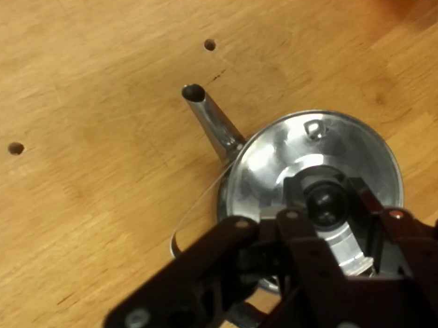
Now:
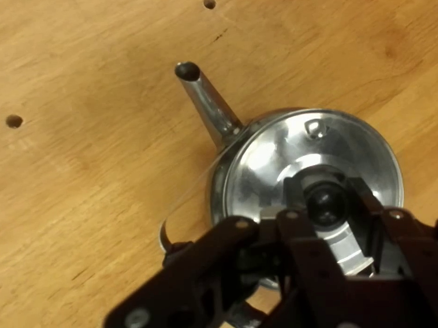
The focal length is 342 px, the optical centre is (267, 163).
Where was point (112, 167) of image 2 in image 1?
[105, 196]
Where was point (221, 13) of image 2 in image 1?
[220, 55]
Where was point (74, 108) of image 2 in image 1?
[74, 139]
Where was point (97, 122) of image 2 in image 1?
[94, 153]
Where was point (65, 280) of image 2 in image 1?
[51, 304]
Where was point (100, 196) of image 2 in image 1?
[92, 224]
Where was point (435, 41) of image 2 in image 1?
[425, 91]
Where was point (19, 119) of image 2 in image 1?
[21, 147]
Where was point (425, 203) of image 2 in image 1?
hidden
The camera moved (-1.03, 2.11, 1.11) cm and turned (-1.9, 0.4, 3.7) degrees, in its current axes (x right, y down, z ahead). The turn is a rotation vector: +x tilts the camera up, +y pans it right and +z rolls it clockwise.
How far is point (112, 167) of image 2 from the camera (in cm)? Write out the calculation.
In image 1: (105, 196)
Lens distortion: small
Corrected for the turn = (105, 196) rotated by (1.9, -0.4, -3.7) degrees = (105, 195)
Parallax in y = 195 - 167 = 28 px
Pixels from centre = 195 - 163 = 32 px
Depth = (focal length * move down - pixels from centre * move ahead) / parallax = (342 * 2.11 - 32 * 1.11) / 28 = (721.62 - 35.52) / 28 = 686.1 / 28 = 24.5 cm
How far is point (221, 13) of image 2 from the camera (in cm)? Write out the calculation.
In image 1: (220, 55)
Lens distortion: small
Corrected for the turn = (220, 55) rotated by (1.9, -0.4, -3.7) degrees = (210, 46)
Parallax in y = 46 - 13 = 33 px
Pixels from centre = 46 - 163 = -117 px
Depth = (focal length * move down - pixels from centre * move ahead) / parallax = (342 * 2.11 - (-117) * 1.11) / 33 = (721.62 - (-129.87)) / 33 = 851.49 / 33 = 25.8 cm
